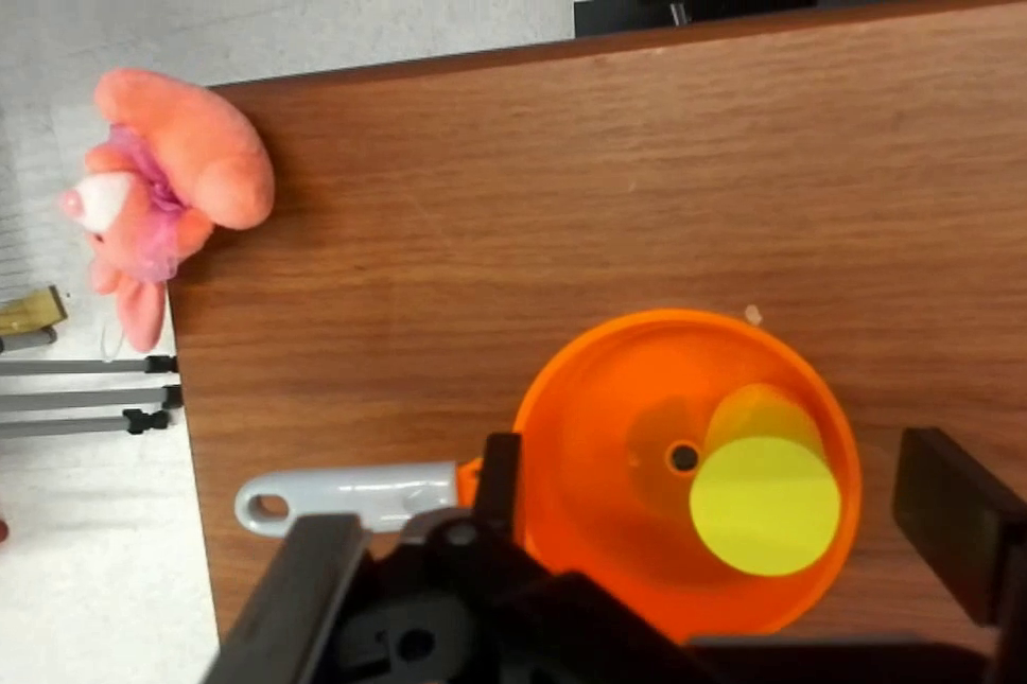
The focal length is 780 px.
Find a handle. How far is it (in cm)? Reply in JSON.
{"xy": [375, 496], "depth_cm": 22.3}
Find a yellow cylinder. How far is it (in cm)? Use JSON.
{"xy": [765, 506], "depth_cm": 16.1}
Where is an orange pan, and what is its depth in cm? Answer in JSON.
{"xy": [598, 457], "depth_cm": 22.6}
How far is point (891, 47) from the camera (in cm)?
20.0
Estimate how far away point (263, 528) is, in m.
0.232
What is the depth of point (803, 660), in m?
0.093
